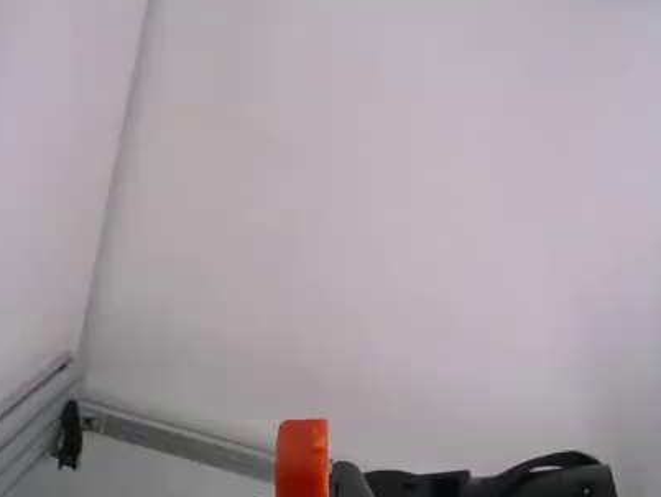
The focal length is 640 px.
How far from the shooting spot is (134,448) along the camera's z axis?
984 mm

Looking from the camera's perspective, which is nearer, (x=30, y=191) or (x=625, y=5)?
(x=30, y=191)

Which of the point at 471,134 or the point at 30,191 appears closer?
the point at 30,191

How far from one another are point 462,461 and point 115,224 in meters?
0.659

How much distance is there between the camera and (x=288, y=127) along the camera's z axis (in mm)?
942

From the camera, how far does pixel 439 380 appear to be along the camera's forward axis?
3.286 ft

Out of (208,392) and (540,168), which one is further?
(208,392)

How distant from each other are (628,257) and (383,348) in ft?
1.282

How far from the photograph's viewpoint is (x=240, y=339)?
39.29 inches

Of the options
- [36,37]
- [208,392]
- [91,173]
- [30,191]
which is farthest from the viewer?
[208,392]

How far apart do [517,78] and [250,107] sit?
38.2 cm

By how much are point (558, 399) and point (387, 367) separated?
0.273 meters

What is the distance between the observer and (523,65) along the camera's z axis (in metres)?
0.916

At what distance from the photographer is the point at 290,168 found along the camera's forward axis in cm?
95.2

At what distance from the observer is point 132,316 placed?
99.8 centimetres

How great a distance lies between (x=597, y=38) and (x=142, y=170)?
2.231ft

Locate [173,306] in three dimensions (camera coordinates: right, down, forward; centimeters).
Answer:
(-24.4, 9.1, 99.3)

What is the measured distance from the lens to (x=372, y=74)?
0.924 metres

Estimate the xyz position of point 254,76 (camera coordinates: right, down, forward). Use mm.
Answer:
(-110, -247, 930)

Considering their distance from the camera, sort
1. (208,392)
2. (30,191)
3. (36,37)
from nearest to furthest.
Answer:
(36,37), (30,191), (208,392)

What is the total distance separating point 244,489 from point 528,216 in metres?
0.604

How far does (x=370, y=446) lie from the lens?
1.023m

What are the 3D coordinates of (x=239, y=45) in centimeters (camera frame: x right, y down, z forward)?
(-13.1, -29.0, 92.3)
